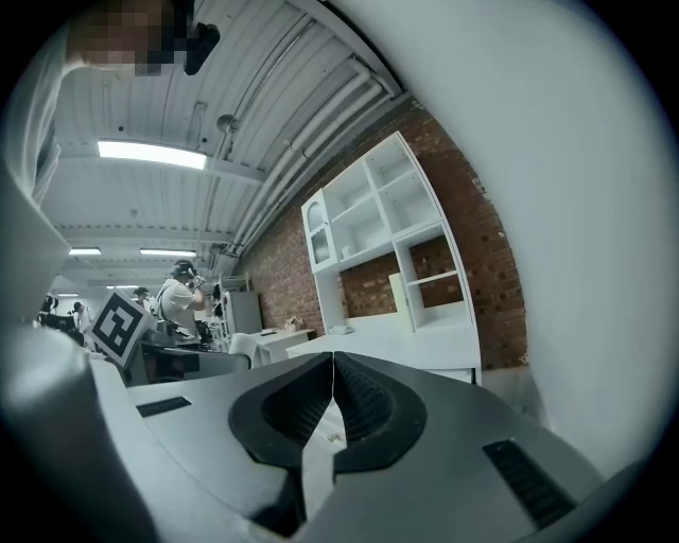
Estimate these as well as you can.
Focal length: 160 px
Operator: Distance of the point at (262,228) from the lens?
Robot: Looks like 102.6 in.
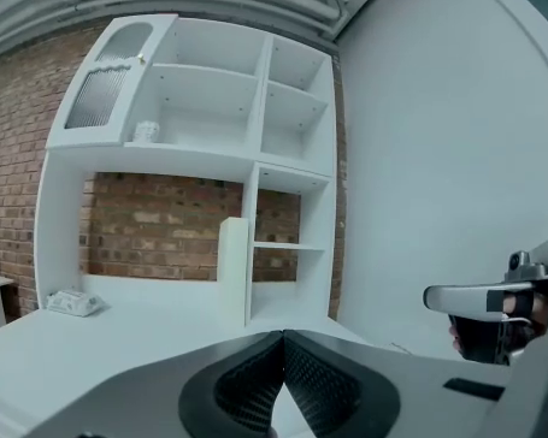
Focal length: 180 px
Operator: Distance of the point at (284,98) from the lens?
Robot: Looks like 26.3 in.
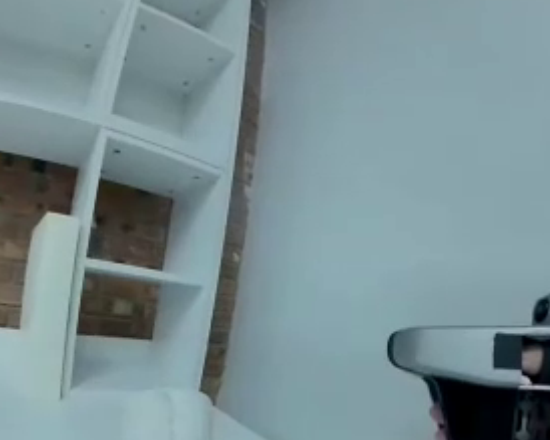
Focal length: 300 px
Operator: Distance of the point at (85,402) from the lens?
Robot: Looks like 14.3 in.
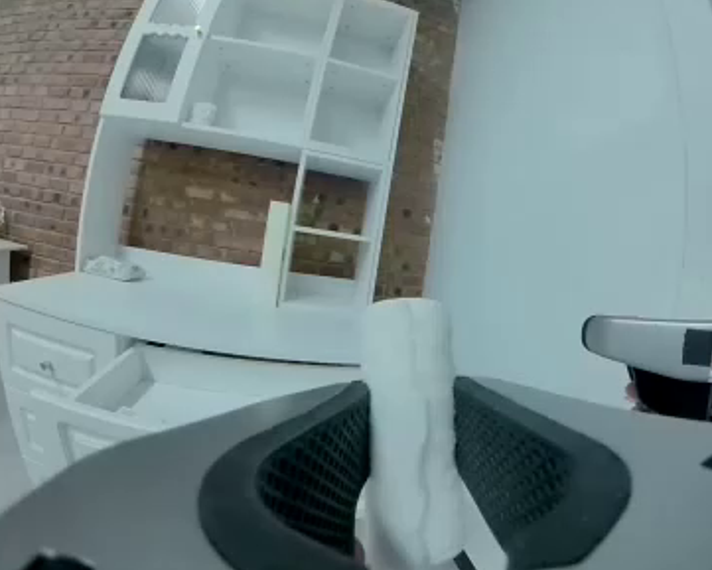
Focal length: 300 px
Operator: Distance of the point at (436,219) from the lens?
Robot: Looks like 49.6 in.
